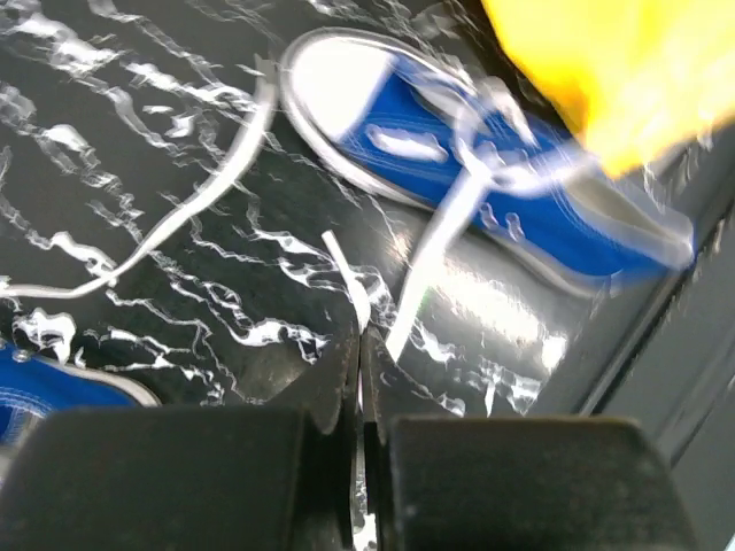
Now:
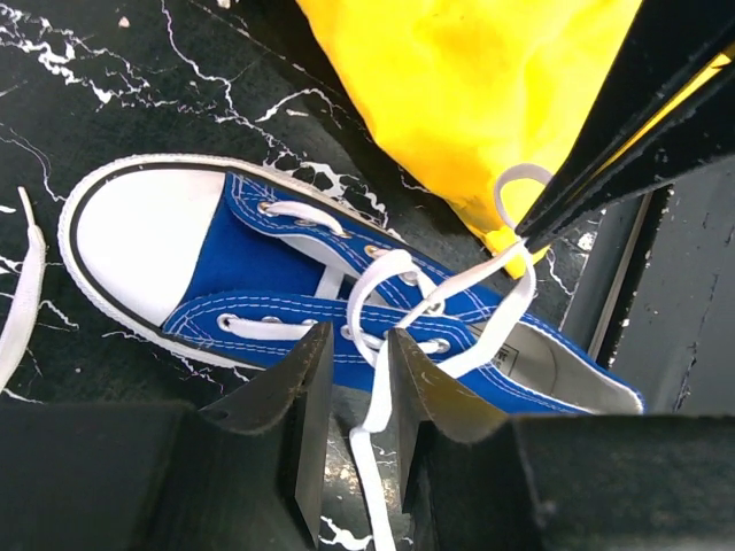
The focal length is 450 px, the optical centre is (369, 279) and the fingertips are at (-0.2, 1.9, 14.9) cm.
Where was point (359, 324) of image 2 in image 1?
[464, 139]
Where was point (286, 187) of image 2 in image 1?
[432, 70]
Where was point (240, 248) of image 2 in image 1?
[394, 96]
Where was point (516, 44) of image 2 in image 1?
out of view
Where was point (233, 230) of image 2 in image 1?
[391, 86]
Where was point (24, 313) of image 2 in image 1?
[255, 136]
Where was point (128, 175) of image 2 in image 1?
[326, 40]
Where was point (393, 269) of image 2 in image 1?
[499, 103]
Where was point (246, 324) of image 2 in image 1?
[384, 132]
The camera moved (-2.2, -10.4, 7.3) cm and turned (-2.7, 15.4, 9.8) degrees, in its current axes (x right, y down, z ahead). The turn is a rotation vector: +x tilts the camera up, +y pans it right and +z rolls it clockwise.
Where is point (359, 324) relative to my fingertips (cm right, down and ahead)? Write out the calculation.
Same point in image 1: (464, 139)
Lens distortion: small
With the camera's turn undone = (464, 139) rotated by (2.7, -15.4, -9.8) degrees = (316, 113)
Shift in y = 113 - 324 = -211 px
Pixels from centre = 113 - 279 = -166 px
Depth = (focal length * move down - pixels from centre * move ahead) / shift = (450 * (-10.4) - (-166) * 7.3) / (-211) = (-4680 - (-1211.8)) / (-211) = -3468.2 / (-211) = 16.4 cm
Right of the camera = (x - centre x) * depth / focal length = (359 - 369) * 16.4 / 450 = -0.4 cm
Down from the camera = (y - centre y) * depth / focal length = (324 - 279) * 16.4 / 450 = 1.6 cm
Offset = (right, down, depth) - fingertips = (-0.4, 1.6, 16.4) - (-0.2, 1.9, 14.9) = (-0.2, -0.3, 1.5) cm
Would the fingertips close on that exact spot? maybe
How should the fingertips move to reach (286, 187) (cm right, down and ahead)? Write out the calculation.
Same point in image 1: (432, 70)
Lens distortion: small
With the camera's turn undone = (432, 70) rotated by (2.7, -15.4, -9.8) degrees = (271, 44)
Shift in y = 44 - 187 = -143 px
Pixels from centre = 44 - 279 = -235 px
Depth = (focal length * move down - pixels from centre * move ahead) / shift = (450 * (-10.4) - (-235) * 7.3) / (-143) = (-4680 - (-1715.5)) / (-143) = -2964.5 / (-143) = 20.7 cm
Right of the camera = (x - centre x) * depth / focal length = (286 - 369) * 20.7 / 450 = -3.8 cm
Down from the camera = (y - centre y) * depth / focal length = (187 - 279) * 20.7 / 450 = -4.2 cm
Offset = (right, down, depth) - fingertips = (-3.8, -4.2, 20.7) - (-0.2, 1.9, 14.9) = (-3.6, -6.1, 5.8) cm
Would the fingertips close on that exact spot? no
